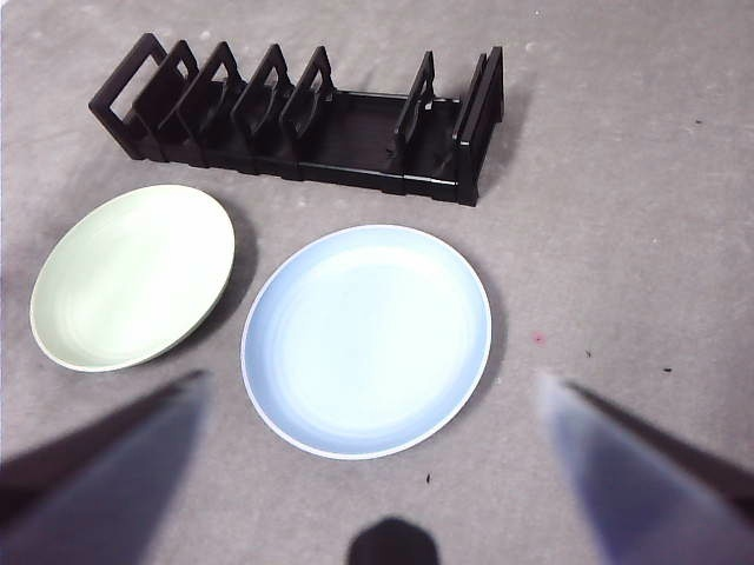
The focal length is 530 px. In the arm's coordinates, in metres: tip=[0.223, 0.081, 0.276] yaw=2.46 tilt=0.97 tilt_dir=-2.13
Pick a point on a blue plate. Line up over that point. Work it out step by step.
Blue plate: at (366, 339)
Spot straight below the gripper: (453, 542)
Error right in the image: about -0.062 m
Error up in the image: about 0.152 m
Image right, in the arm's axes = (cos(yaw), sin(yaw)) = (cos(2.46), sin(2.46)) = (-0.777, 0.630)
Image up, in the arm's axes = (-sin(yaw), cos(yaw)) = (-0.630, -0.777)
Move = error right * image right + error up * image up = -0.062 * (-0.777, 0.630) + 0.152 * (-0.630, -0.777) = (-0.048, -0.157) m
Target = tip + move = (0.223, 0.081) + (-0.048, -0.157) = (0.175, -0.076) m
Distance to move = sqrt((-0.048)^2 + (-0.157)^2) = 0.164 m
Lined up already (within 0.02 m)? 0.164 >= 0.02, so no
